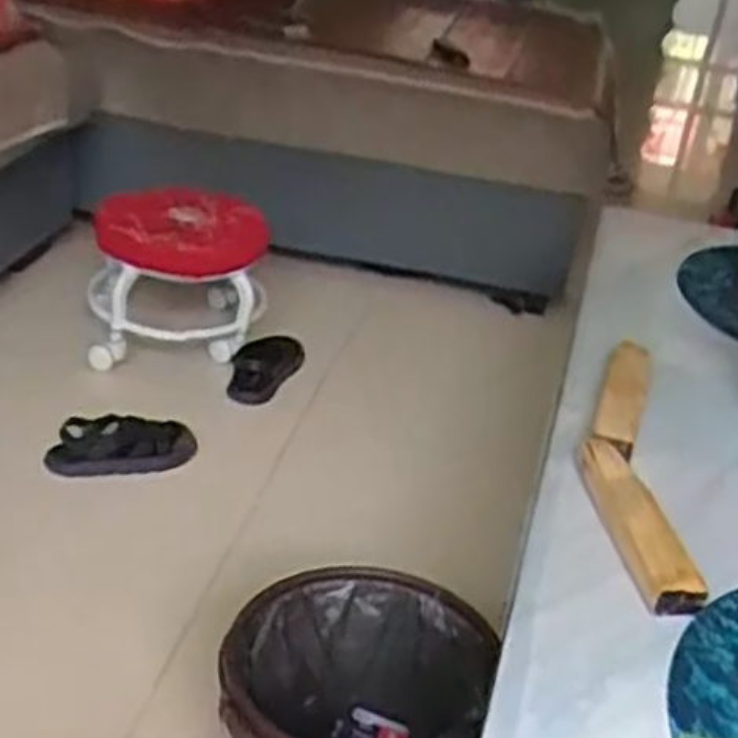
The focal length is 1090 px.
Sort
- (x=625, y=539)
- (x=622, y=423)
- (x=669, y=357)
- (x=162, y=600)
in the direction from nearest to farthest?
1. (x=625, y=539)
2. (x=622, y=423)
3. (x=669, y=357)
4. (x=162, y=600)

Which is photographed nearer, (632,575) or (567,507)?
(632,575)

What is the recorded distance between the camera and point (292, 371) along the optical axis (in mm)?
1914

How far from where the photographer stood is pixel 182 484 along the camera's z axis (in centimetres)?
161.7

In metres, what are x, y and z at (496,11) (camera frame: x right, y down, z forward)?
(0.312, -0.868, 2.719)

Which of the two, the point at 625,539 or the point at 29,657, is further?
the point at 29,657

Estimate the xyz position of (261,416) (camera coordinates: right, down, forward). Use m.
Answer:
(-0.175, 0.078, 1.771)

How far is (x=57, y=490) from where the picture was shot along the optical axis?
159.5 cm

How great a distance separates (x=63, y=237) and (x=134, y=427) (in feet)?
2.673

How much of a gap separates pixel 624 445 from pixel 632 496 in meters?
0.094

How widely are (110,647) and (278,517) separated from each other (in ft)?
0.961

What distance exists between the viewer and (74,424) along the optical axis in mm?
1602

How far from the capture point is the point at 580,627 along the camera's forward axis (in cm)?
80.4

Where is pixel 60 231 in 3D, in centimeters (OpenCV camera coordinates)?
(-63.7, -28.2, 228.5)

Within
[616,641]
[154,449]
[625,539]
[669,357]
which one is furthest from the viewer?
[154,449]

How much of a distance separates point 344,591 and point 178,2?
1.802m

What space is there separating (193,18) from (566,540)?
1.953 metres

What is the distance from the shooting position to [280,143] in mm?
2346

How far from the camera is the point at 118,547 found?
152.5 centimetres

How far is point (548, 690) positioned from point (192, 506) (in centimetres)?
91.1

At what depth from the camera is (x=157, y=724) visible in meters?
1.139

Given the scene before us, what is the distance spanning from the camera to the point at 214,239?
1.844 m

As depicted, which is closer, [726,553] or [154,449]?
[726,553]
